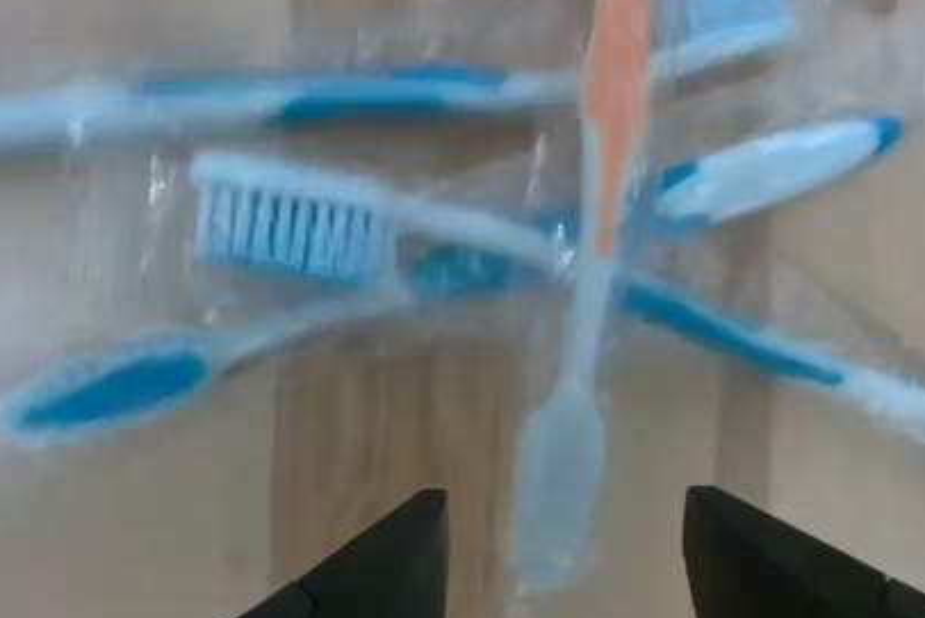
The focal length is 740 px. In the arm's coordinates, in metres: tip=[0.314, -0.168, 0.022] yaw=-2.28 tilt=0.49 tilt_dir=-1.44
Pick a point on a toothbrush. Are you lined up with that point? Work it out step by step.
Toothbrush: pixel (566, 432)
Where the gripper would land: (507, 493)
Offset right in the image ≈ 0.012 m
Offset up in the image ≈ 0.012 m
Image right, in the arm's axes = (cos(yaw), sin(yaw)) = (cos(-2.28), sin(-2.28)) = (-0.651, -0.759)
Image up, in the arm's axes = (-sin(yaw), cos(yaw)) = (0.759, -0.651)
Move = offset right · image right + offset up · image up = 0.012 · (-0.651, -0.759) + 0.012 · (0.759, -0.651) = (0.001, -0.017) m
New position = tip + move = (0.314, -0.168) + (0.001, -0.017) = (0.315, -0.185) m
Length of the move = √(0.001² + (-0.017)²) = 0.017 m
Lined up (within 0.02 m)? 0.017 < 0.02, so yes
